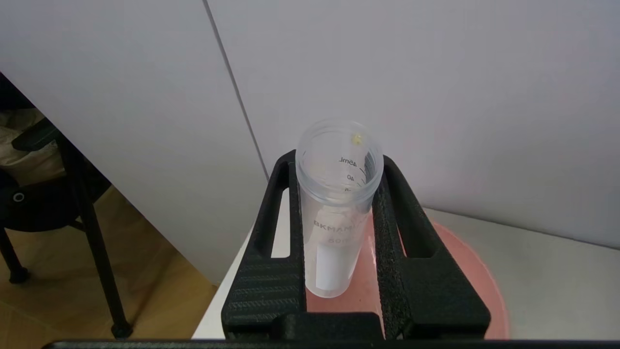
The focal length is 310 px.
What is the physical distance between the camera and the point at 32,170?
74.0 cm

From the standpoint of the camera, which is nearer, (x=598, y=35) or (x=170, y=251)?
(x=598, y=35)

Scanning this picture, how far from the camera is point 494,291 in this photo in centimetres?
22.4

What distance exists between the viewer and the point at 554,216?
0.306 m

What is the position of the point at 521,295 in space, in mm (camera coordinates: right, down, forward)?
(200, 115, 288)

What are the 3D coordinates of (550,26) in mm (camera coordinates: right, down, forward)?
(149, -89, 189)

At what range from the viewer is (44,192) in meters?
0.800

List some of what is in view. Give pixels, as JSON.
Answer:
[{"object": "bowl", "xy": [465, 271]}]

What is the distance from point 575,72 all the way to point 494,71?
4.7 cm

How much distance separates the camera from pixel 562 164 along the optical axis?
258mm

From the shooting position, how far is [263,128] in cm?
35.1

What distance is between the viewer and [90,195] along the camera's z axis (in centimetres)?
86.8

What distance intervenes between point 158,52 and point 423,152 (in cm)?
28.1

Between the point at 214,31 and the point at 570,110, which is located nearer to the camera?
the point at 570,110

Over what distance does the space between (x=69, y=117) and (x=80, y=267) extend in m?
1.122

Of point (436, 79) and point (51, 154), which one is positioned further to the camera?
point (51, 154)

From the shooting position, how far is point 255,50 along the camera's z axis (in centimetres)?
27.3

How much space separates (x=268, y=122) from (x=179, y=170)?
0.233 m
